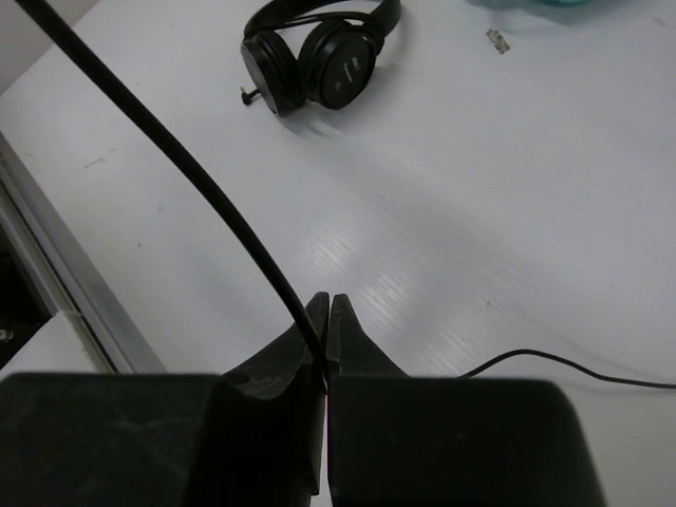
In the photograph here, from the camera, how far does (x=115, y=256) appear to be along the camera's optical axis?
0.39 meters

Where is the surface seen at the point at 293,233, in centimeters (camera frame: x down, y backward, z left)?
(-1.3, -33.6, 4.4)

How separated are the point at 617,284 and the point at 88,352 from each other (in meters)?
0.40

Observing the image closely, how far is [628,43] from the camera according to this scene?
0.31 meters

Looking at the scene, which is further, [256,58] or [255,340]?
[256,58]

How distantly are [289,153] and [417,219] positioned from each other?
0.14 metres

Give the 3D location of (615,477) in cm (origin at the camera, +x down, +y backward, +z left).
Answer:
(12.0, -21.6, -14.1)

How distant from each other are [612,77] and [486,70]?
0.09m

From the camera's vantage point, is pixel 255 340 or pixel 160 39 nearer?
pixel 255 340

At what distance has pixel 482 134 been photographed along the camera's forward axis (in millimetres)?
318

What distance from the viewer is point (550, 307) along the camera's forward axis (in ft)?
0.84

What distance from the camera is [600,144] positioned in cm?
28.7

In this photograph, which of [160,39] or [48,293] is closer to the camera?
[48,293]

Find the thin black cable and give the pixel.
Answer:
(181, 160)

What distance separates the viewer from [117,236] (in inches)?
15.57

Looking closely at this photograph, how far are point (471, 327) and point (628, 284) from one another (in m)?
0.10

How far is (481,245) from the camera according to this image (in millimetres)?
285

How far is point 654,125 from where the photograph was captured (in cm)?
28.1
